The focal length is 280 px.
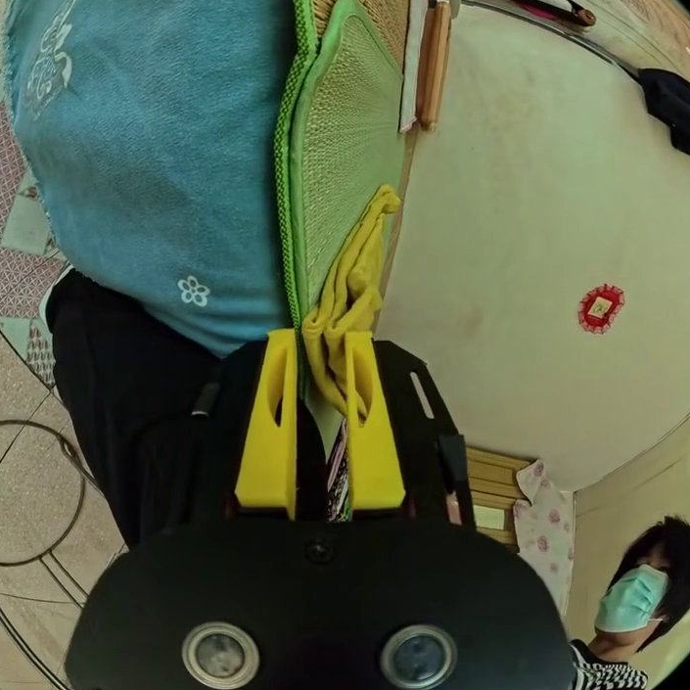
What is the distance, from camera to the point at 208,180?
0.618 ft

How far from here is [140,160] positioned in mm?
167

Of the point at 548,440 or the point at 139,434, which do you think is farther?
the point at 548,440

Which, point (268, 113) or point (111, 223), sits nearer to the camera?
point (268, 113)

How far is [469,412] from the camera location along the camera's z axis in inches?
115.06

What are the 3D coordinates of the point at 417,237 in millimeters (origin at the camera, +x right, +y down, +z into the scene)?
(544, -788, 1923)

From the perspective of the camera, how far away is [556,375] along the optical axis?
2184 mm

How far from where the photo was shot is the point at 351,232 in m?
0.50

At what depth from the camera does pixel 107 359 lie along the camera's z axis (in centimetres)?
33.0

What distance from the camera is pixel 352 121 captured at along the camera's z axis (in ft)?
1.03

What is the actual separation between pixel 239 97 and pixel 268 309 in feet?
0.71

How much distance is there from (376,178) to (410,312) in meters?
1.80

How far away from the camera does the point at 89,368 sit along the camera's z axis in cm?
31.9

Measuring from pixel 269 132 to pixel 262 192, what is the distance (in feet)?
0.17

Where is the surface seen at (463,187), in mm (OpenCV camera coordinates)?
(800, -1026, 1569)

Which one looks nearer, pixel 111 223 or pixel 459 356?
pixel 111 223

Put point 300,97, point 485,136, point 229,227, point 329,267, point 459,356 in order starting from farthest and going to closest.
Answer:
1. point 459,356
2. point 485,136
3. point 329,267
4. point 229,227
5. point 300,97

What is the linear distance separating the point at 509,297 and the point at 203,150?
7.415 feet

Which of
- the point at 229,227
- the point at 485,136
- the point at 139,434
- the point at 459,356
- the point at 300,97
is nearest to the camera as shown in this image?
the point at 300,97

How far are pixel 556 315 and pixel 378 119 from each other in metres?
2.15

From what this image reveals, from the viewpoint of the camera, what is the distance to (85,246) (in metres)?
0.28

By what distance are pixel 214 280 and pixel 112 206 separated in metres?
0.15

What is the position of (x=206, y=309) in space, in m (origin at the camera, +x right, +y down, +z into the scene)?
(-0.162, -0.041, 0.296)
